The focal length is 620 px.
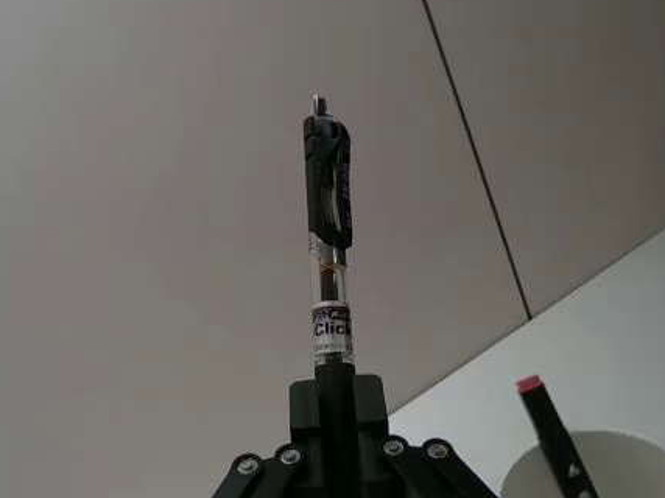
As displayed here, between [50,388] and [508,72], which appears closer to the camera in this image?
[50,388]

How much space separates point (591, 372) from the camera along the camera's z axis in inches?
21.20

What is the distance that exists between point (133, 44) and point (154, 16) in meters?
0.03

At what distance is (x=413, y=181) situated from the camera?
22.22 inches

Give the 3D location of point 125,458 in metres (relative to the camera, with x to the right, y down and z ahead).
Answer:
(-0.165, 0.165, 0.496)

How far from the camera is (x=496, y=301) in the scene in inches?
24.60

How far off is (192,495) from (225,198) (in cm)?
24.8

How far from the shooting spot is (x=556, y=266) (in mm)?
651

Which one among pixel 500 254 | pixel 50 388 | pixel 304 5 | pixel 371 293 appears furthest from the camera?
pixel 500 254

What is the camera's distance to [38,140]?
1.413 ft

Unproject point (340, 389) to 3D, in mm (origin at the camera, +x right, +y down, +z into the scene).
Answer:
(2, 37, 167)

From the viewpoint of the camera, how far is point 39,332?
45.4 centimetres

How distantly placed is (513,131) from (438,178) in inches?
3.81

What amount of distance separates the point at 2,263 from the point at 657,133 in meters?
0.66

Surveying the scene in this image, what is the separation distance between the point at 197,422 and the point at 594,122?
491mm

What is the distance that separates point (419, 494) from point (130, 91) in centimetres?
39.2

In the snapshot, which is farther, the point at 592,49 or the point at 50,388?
the point at 592,49

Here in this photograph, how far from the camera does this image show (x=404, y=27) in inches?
21.06

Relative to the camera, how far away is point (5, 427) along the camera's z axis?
1.494ft

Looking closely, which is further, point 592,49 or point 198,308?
point 592,49

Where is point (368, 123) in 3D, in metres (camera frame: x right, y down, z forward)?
(0.031, -0.111, 0.536)

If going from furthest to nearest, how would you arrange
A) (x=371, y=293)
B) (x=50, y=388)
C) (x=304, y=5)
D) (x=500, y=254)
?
(x=500, y=254) > (x=371, y=293) > (x=304, y=5) > (x=50, y=388)

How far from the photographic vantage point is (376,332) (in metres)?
0.57
